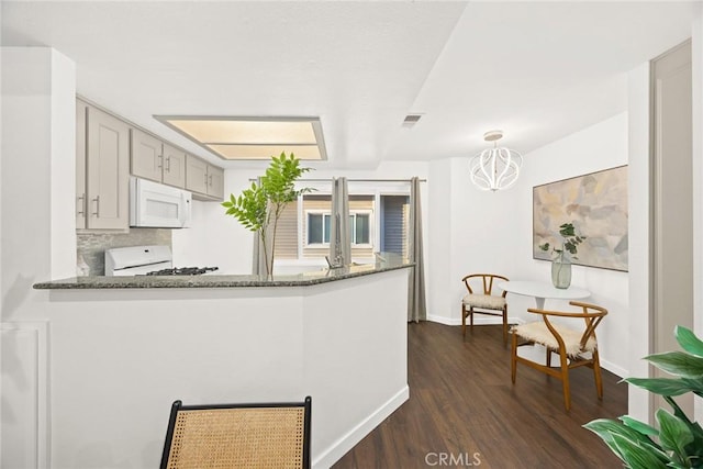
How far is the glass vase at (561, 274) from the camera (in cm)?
291.4
